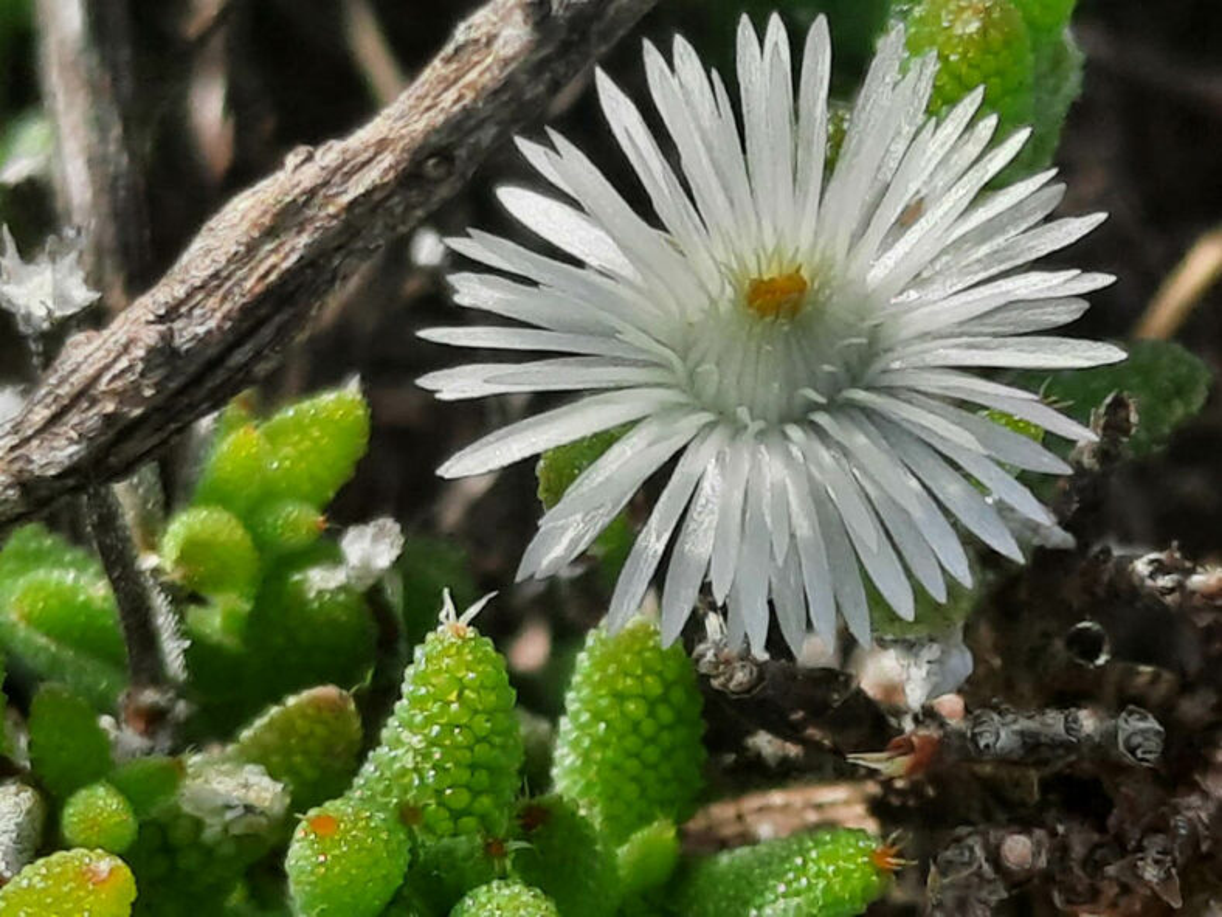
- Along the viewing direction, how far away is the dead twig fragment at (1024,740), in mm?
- Its depth is about 74 mm.
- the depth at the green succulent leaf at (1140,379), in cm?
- Its depth is about 8.1 cm.
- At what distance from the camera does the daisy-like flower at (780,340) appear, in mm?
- 73 mm from the camera.
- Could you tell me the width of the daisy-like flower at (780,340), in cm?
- I'd put it at 2.0 cm.
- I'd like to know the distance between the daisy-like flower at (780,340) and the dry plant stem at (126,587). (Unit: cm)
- Roughly 2.2 cm in a straight line.
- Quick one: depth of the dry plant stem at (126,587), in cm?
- The dry plant stem at (126,587) sits about 7.4 cm away.
